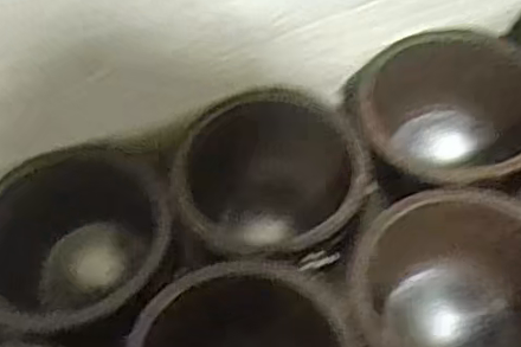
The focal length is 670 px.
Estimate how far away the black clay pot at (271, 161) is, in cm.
51.4
